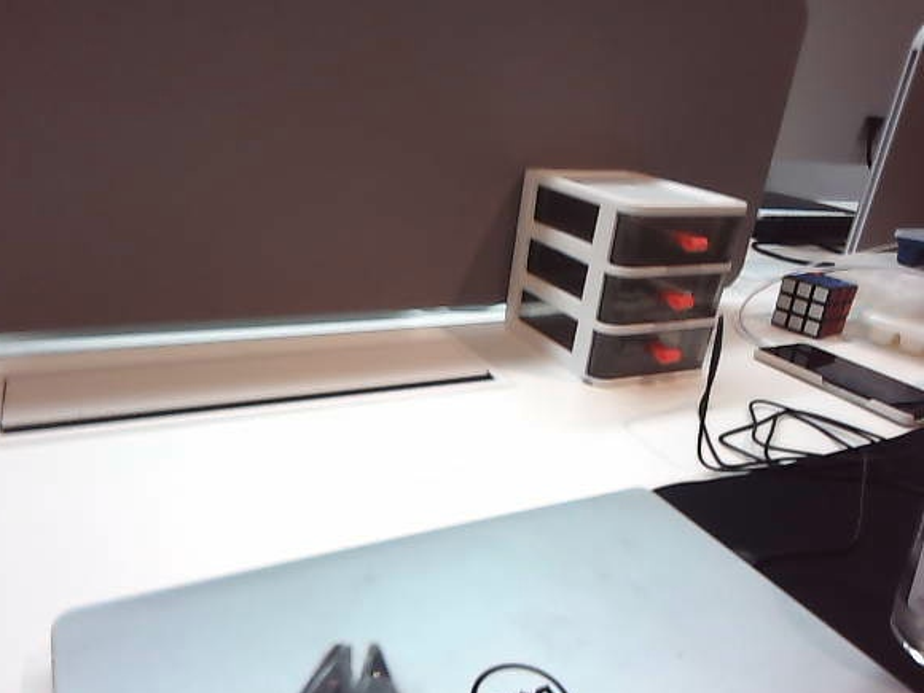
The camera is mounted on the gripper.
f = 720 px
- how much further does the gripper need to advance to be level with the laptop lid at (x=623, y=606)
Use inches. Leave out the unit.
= 7.2
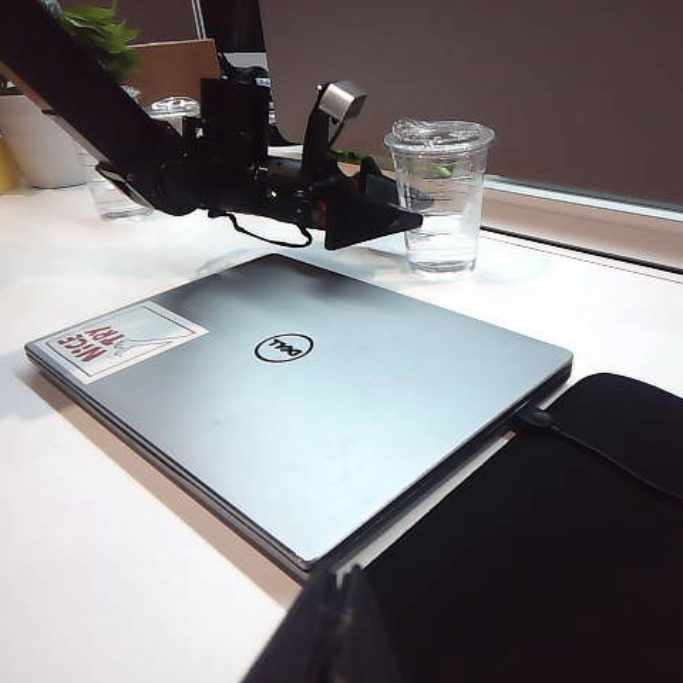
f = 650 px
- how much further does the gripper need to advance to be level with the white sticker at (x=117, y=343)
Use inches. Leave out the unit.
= 12.8
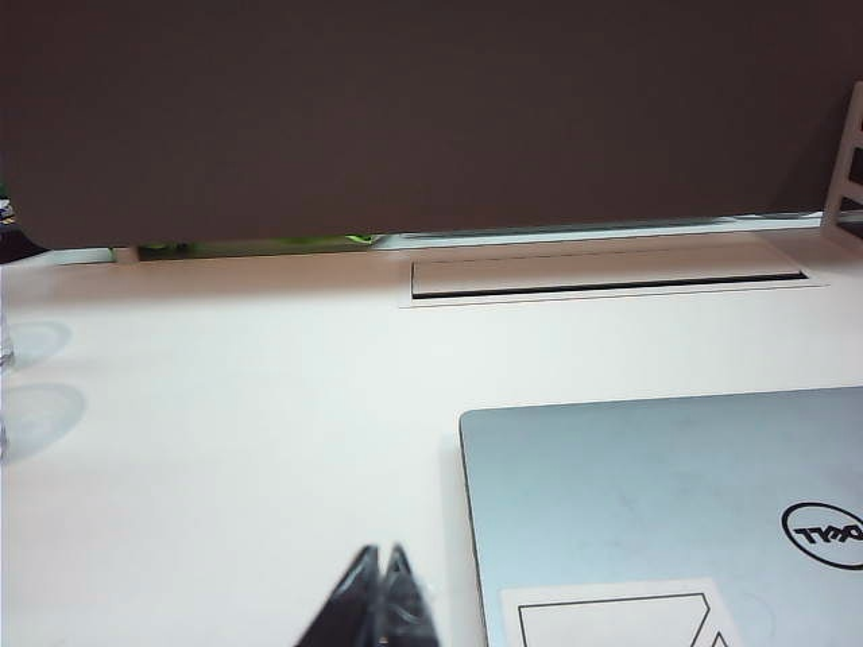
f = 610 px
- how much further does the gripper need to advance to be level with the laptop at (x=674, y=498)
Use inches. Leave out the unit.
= 6.2
